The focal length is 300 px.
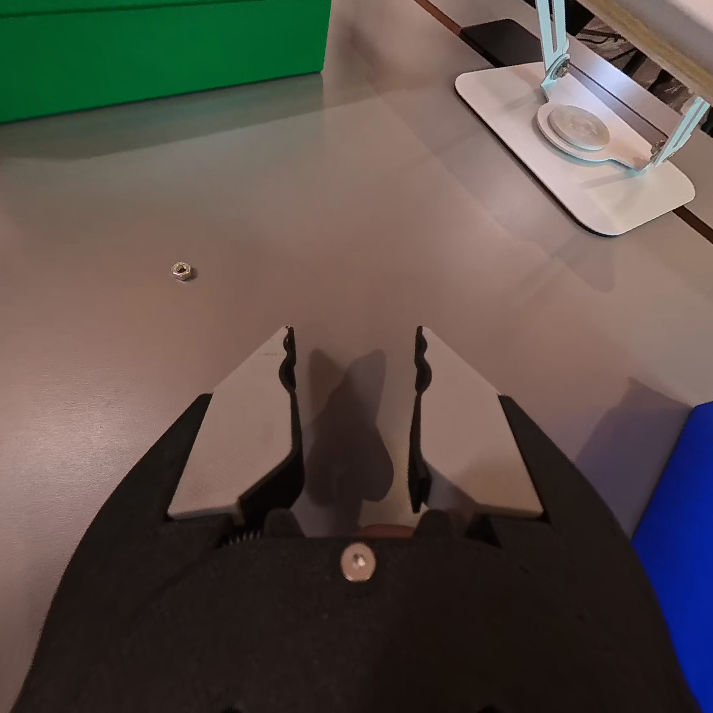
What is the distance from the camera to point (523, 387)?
18.5 centimetres

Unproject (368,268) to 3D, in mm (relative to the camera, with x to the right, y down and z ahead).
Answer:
(8, -59, 201)

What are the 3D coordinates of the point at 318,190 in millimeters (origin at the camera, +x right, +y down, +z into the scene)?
(-28, -122, 221)

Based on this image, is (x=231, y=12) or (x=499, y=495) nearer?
(x=499, y=495)

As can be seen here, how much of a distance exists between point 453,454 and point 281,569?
0.045 metres

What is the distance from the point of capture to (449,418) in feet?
0.274

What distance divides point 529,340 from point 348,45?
13.45 inches

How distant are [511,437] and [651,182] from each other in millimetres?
372

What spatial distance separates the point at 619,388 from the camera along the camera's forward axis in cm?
19.6

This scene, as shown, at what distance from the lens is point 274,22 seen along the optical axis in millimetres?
225

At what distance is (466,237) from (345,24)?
292mm

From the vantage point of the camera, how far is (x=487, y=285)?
21.2cm

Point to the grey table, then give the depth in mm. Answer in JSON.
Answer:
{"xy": [347, 231], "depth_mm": 210}

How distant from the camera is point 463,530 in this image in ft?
0.217

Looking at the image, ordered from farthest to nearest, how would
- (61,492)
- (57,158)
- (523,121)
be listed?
(523,121) → (57,158) → (61,492)

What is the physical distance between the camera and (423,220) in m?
0.226

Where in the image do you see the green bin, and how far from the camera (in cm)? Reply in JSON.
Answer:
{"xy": [154, 58], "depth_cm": 20.8}

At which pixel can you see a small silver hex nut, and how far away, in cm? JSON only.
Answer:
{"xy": [184, 271], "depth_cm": 17.8}

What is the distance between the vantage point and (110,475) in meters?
0.134

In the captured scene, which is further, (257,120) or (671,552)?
(257,120)
